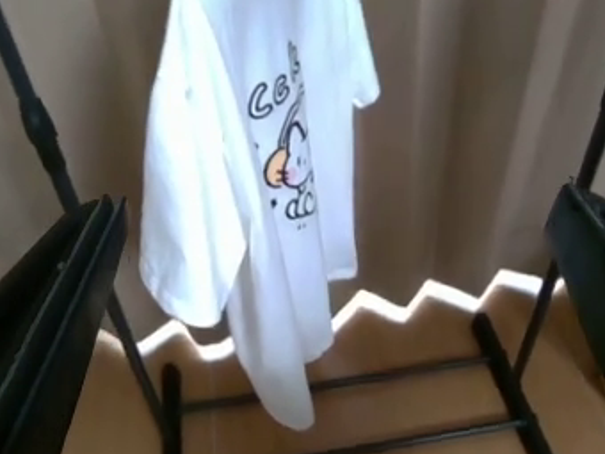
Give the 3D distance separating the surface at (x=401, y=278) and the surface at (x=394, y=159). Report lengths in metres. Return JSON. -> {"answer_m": 0.36}
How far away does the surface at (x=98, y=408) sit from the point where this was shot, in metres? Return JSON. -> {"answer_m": 1.30}
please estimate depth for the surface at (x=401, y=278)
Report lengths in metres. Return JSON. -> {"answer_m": 1.37}
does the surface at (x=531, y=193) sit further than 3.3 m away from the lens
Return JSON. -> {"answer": false}
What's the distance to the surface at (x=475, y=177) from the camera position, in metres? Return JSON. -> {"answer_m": 1.20}
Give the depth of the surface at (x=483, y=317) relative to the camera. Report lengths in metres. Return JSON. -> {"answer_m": 1.42}
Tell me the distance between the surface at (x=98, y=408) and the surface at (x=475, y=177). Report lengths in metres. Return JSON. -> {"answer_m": 0.97}
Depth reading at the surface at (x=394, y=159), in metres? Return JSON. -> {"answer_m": 1.12}
